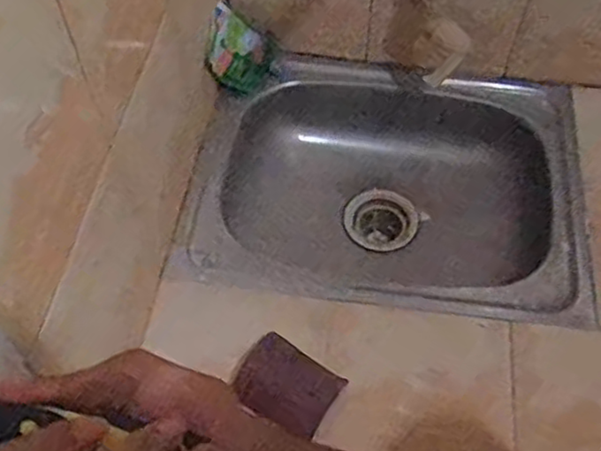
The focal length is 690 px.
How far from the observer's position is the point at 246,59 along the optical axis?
957mm

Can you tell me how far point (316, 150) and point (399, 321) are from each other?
13.66 inches

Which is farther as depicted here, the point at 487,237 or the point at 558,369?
the point at 487,237

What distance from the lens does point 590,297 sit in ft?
2.511

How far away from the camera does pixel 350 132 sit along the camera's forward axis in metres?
1.000

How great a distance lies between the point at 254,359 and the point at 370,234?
13.13 inches

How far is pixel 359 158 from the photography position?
1.005 metres

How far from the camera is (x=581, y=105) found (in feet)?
3.142

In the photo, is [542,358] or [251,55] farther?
[251,55]

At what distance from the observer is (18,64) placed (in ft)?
1.404

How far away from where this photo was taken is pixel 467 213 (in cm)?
97.9

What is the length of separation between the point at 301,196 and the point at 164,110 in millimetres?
248

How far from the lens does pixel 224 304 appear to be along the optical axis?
790 millimetres

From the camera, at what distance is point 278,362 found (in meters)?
0.722

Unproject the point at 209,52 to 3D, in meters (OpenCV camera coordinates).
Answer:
(-0.120, -0.229, 0.919)

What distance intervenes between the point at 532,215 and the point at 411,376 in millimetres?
357

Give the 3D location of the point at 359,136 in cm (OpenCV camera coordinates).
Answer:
(8.5, -12.9, 99.5)

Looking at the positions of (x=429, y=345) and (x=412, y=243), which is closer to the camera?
(x=429, y=345)

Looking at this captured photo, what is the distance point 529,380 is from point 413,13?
50.4cm

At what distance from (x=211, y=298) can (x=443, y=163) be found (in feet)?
1.305

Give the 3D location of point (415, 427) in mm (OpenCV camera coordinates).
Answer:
(116, 204, 691)
